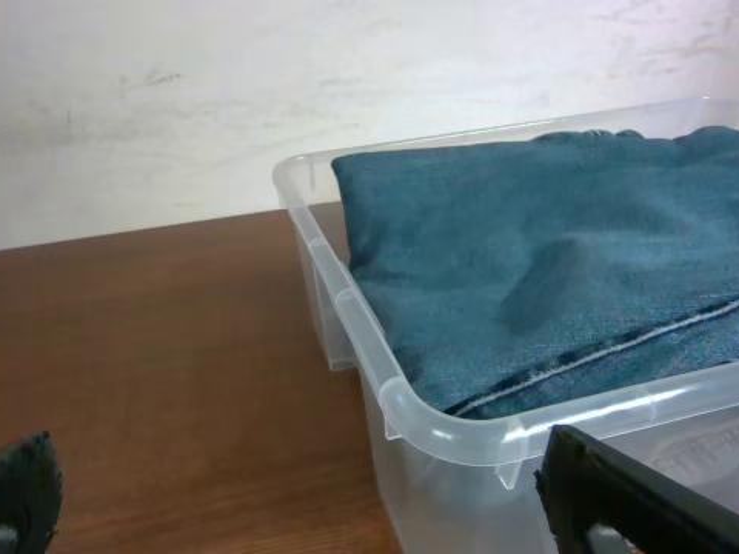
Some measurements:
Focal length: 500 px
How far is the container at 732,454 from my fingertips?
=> Around 21 centimetres to the container at 732,454.
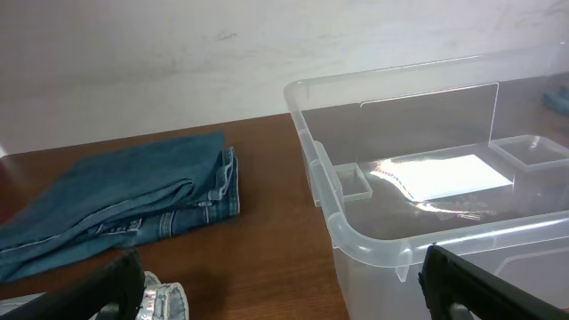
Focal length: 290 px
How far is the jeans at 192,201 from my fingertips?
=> Around 26 centimetres to the jeans at 192,201.
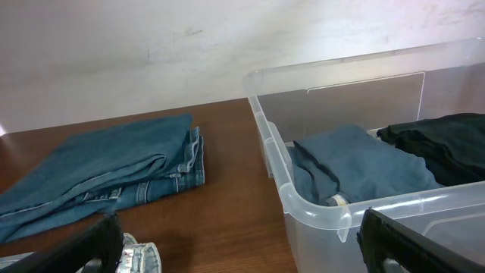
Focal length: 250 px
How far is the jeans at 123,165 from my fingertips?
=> Around 28 centimetres to the jeans at 123,165.
